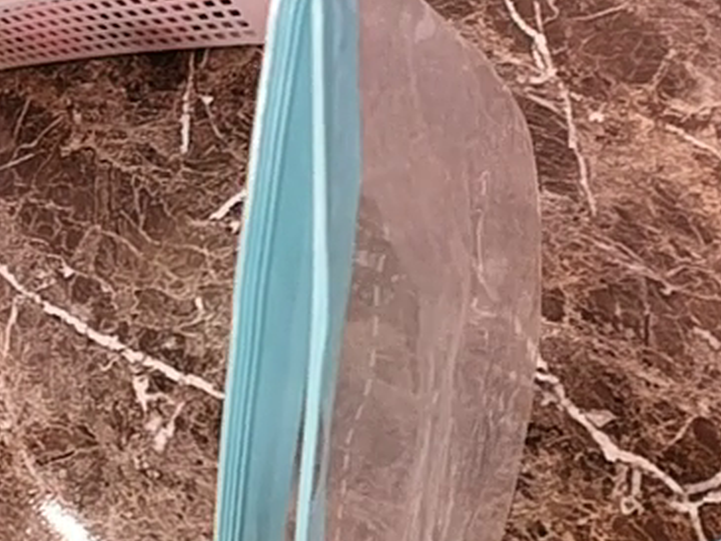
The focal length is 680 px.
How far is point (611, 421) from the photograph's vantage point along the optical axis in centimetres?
29.3

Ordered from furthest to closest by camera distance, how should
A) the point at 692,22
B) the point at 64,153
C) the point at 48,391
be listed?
the point at 64,153, the point at 692,22, the point at 48,391

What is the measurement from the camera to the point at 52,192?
0.409m

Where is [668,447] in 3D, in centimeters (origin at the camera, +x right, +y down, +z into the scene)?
(14.3, 8.0, 28.3)

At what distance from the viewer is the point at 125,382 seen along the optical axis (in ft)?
1.124

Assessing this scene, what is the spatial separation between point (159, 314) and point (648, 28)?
340mm

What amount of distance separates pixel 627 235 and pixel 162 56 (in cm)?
32.2

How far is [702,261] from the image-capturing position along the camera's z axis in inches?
12.44

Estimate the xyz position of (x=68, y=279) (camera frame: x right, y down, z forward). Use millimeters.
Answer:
(-174, 5, 377)

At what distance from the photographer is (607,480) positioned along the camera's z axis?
0.926 feet

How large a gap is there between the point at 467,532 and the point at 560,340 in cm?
10.0

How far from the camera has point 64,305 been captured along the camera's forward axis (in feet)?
1.215

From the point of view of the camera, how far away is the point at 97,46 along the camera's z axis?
426mm

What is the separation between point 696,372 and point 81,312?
329 mm

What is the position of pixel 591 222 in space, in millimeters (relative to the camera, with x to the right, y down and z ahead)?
(119, -25, 335)

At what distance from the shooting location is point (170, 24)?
1.282 feet

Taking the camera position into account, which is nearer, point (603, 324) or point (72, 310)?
point (603, 324)

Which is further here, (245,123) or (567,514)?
(245,123)

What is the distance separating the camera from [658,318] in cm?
30.9

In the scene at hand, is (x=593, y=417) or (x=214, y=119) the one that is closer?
(x=593, y=417)

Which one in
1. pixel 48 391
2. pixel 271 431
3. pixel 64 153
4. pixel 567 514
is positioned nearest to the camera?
pixel 271 431

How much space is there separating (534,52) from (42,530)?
0.391m

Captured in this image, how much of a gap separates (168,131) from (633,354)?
0.986 feet
